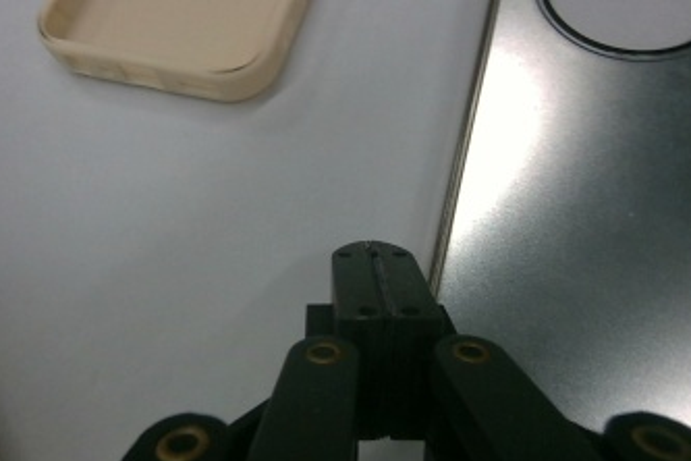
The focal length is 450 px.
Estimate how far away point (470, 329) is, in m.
0.11
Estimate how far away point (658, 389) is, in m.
0.10
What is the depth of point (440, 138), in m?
0.13
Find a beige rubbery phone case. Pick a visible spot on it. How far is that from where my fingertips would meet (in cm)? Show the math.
Where the fingertips would meet: at (370, 279), depth ≈ 11.4 cm
Beige rubbery phone case: at (194, 46), depth ≈ 14.7 cm
Ahead = object depth - fingertip depth = 14.7 - 11.4 = 3.3 cm
Right of the fingertips ≈ -5.5 cm
Down from the fingertips ≈ -7.4 cm
Straight-line distance = sqrt(ahead^2 + right^2 + down^2) = sqrt(3.3^2 + (-5.5)^2 + (-7.4)^2) = 9.8 cm
